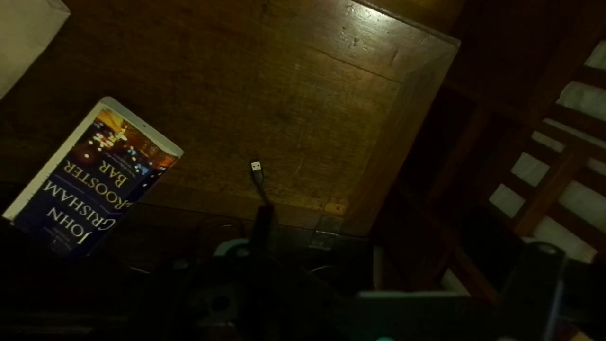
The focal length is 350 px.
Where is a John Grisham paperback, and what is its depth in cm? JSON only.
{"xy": [94, 184], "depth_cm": 41.2}
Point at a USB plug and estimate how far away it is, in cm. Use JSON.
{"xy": [256, 167], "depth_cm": 48.8}
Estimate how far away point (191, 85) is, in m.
0.421
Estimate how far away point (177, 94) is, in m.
0.422
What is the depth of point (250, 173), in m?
0.492
